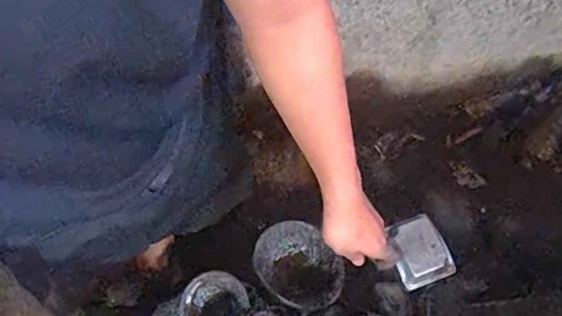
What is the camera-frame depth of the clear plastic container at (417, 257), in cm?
69.9
